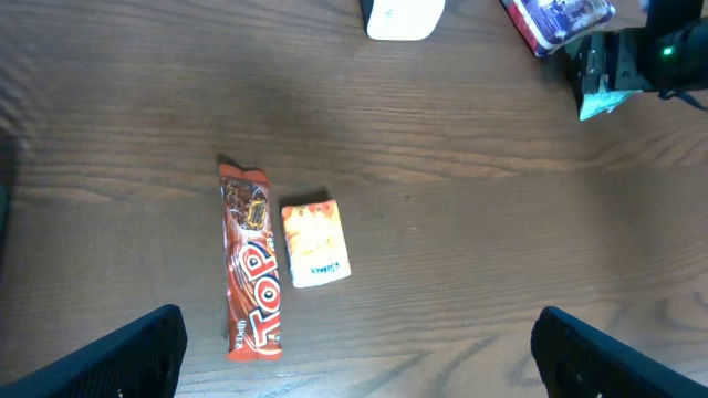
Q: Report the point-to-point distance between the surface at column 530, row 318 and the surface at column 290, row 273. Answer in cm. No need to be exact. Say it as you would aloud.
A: twenty-eight centimetres
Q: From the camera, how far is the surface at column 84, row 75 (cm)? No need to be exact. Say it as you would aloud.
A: thirty-four centimetres
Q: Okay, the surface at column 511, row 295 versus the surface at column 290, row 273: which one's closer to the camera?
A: the surface at column 290, row 273
